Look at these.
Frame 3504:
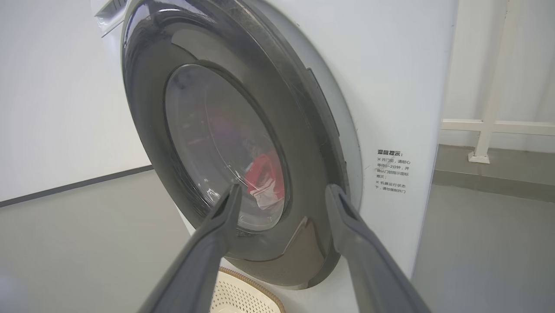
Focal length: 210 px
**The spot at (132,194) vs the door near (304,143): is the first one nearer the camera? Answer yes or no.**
no

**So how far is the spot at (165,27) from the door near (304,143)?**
approx. 203 millimetres

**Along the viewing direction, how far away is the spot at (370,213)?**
approx. 231 millimetres

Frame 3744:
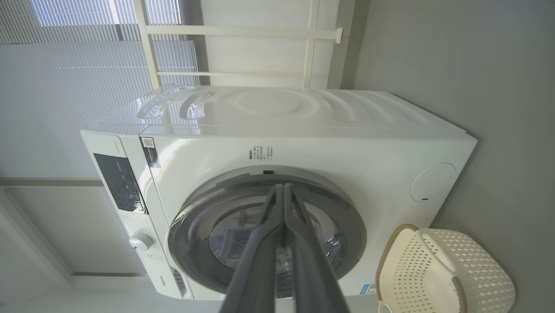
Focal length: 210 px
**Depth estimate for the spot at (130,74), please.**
approx. 1035 millimetres

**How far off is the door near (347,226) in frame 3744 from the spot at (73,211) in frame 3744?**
approx. 1798 millimetres

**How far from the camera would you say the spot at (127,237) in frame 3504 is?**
approx. 888 millimetres

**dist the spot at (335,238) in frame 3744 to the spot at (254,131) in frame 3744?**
approx. 316 millimetres

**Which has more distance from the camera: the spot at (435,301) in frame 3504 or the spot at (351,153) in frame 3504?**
the spot at (435,301) in frame 3504

